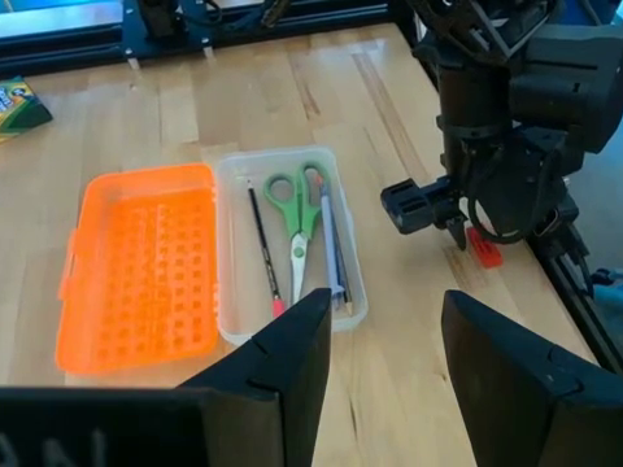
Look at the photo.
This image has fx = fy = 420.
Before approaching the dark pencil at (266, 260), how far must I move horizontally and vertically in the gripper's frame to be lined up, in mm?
In the gripper's own frame, pointing the fingers straight at the dark pencil at (266, 260) calls for a shift of 97 mm left and 112 mm down.
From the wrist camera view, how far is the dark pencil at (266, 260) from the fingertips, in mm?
That's about 333 mm.
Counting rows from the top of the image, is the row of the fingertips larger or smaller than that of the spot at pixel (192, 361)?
The row number is smaller for the fingertips.
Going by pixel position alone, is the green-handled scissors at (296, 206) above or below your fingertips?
The green-handled scissors at (296, 206) appears above the fingertips in the frame.
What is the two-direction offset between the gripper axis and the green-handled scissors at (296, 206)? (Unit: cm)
Move the gripper 7.0 cm left and 6.9 cm down.
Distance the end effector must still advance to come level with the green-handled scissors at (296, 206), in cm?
Looks like 34.3 cm.
